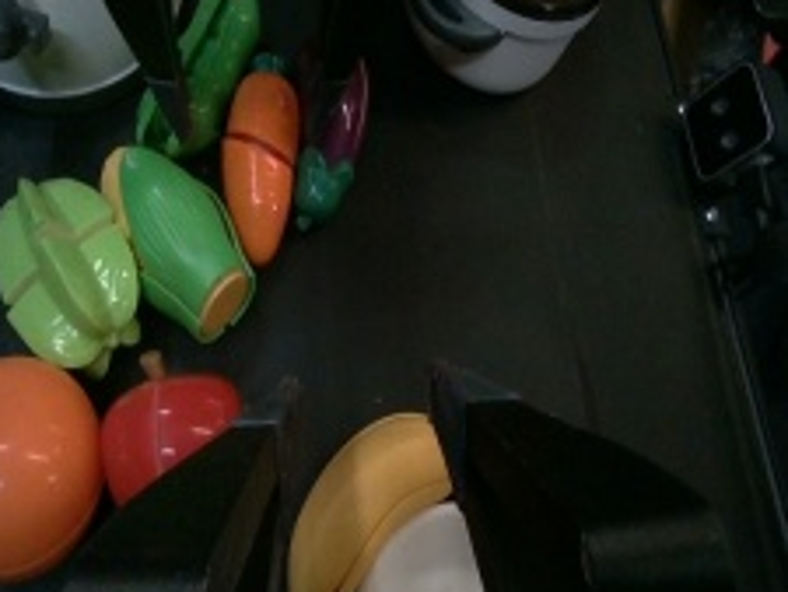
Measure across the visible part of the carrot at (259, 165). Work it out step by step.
Real size ≈ 3.1 cm
Opposite edges: (223, 161), (293, 169)
Size in the image = sqrt((293 - 223)^2 + (169 - 161)^2) = 70 px
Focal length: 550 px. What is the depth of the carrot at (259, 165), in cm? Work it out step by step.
Depth = focal length * real size / size in the image = 550 * 3.1 / 70 = 24.4 cm
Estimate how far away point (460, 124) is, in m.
0.309
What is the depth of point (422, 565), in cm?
23.2
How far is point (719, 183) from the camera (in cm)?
32.0
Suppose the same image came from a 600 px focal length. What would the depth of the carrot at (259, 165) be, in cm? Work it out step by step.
Depth = focal length * real size / size in the image = 600 * 3.1 / 70 = 26.6 cm
